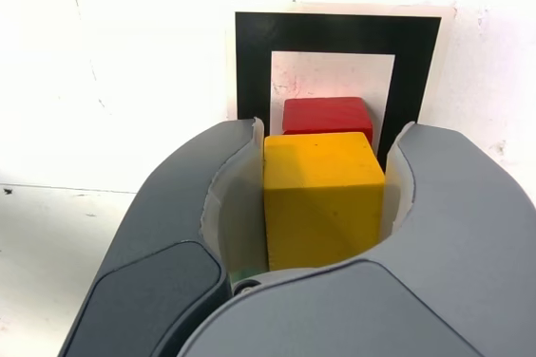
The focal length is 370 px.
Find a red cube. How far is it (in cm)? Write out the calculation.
Location: (307, 116)
Edge pixels: (283, 111), (371, 120)
Size in pixels = sqrt((371 - 283)**2 + (120 - 111)**2) = 88 px
Physical size ~ 4.2 cm
Distance from the camera = focal length * physical size / size in pixels = 370 * 4.2 / 88 = 17.7 cm
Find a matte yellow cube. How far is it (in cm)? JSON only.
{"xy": [317, 218], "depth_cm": 12.6}
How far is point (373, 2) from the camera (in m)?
0.171
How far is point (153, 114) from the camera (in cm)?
20.8
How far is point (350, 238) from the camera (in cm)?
12.8
